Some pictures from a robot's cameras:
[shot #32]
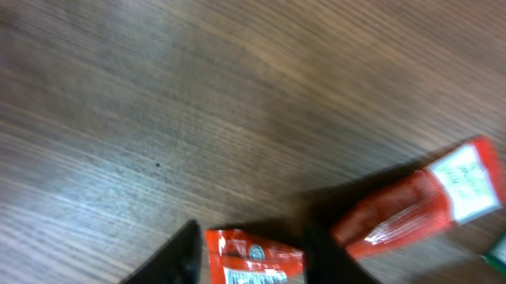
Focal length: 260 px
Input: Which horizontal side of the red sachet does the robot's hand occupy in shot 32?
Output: left
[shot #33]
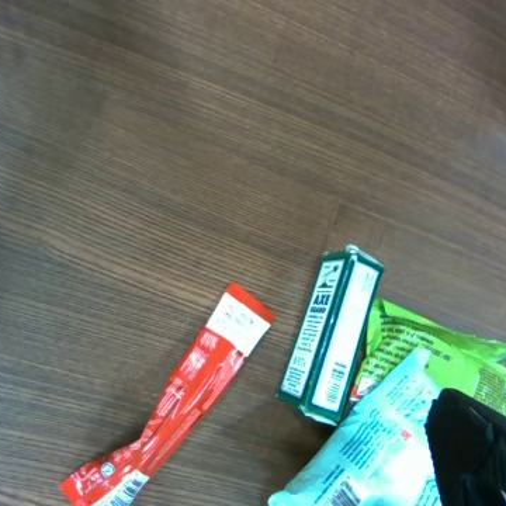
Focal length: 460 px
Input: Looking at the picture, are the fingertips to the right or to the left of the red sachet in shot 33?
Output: right
